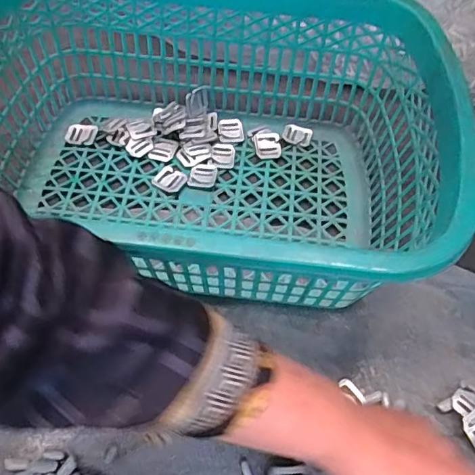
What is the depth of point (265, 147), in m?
0.560
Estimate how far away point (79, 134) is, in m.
0.561
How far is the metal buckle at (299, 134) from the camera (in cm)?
57.9
